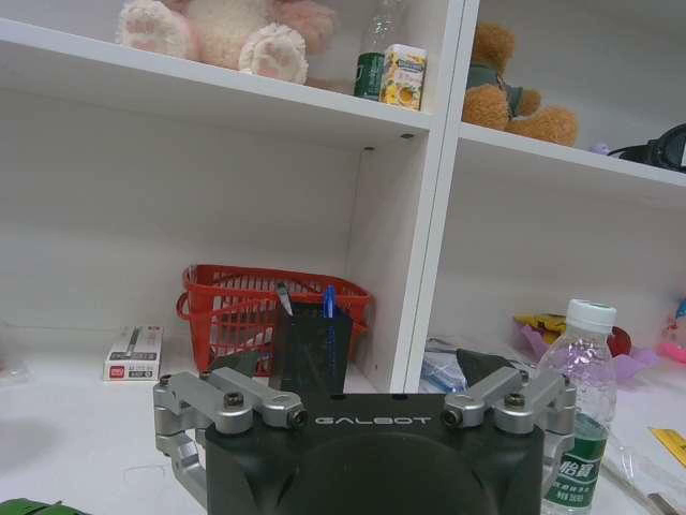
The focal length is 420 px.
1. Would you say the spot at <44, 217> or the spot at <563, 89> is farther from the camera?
the spot at <563, 89>
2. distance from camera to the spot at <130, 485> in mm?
about 308 millimeters
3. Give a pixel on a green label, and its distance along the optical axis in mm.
<584, 429>, 304 millimeters
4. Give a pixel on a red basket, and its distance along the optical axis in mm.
<230, 311>, 493 millimeters
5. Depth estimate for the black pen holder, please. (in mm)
about 446 millimeters
